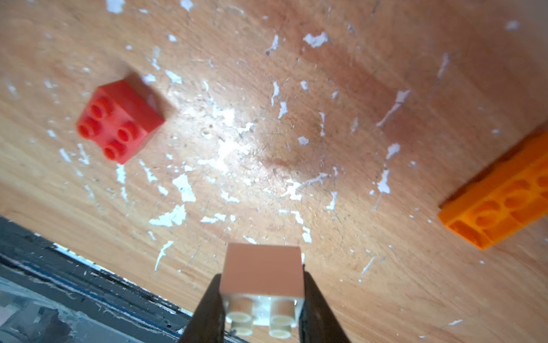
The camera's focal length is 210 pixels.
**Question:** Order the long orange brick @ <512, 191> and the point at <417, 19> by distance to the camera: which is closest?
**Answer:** The point at <417, 19>.

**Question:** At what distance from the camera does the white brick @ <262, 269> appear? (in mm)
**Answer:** 85 millimeters.

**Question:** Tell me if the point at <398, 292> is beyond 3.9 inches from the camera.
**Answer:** Yes.

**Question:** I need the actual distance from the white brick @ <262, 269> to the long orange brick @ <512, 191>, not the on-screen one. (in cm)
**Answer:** 13.8 centimeters.

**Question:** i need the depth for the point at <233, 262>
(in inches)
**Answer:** 3.4 inches.

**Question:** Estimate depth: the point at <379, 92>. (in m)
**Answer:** 0.112 meters.

